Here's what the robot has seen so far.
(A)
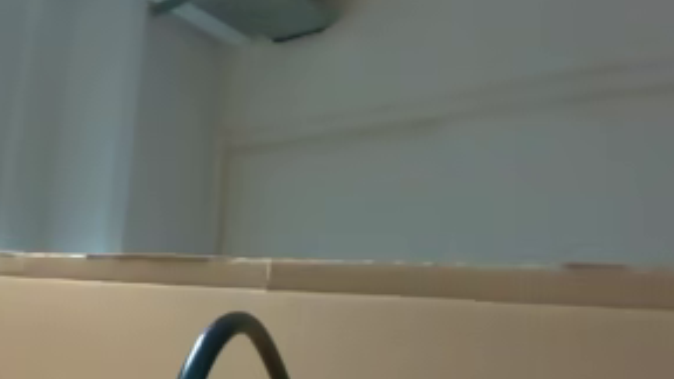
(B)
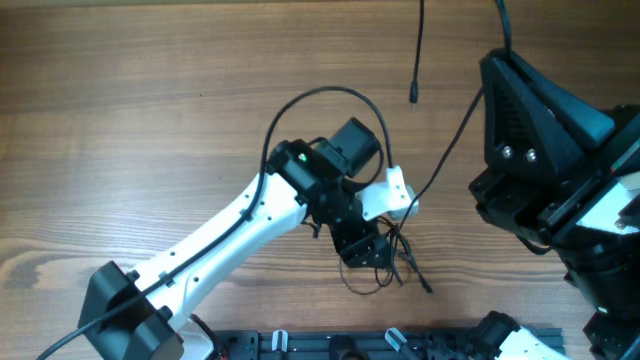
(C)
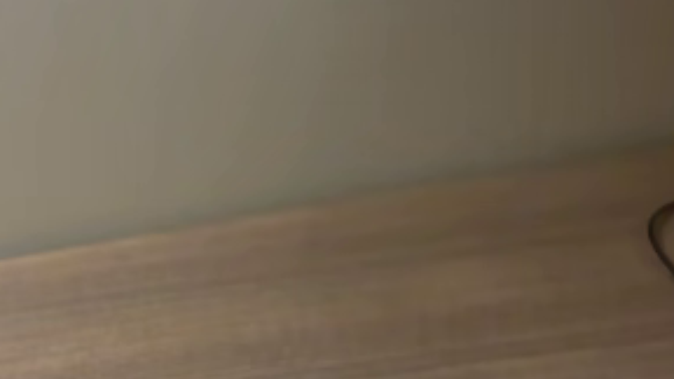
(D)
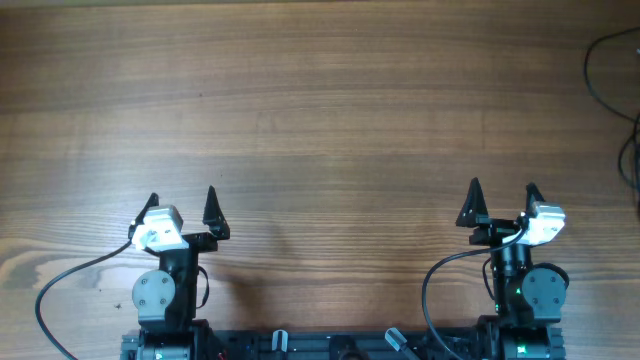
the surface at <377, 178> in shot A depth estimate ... 8.0 ft
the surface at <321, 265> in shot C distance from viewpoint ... 1.8 ft
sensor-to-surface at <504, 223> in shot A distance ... 7.3 ft
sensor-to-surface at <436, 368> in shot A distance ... 2.3 ft
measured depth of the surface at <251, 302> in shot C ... 1.7 ft
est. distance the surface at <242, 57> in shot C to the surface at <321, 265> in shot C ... 0.6 ft
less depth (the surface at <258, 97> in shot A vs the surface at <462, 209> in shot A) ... The surface at <462, 209> in shot A
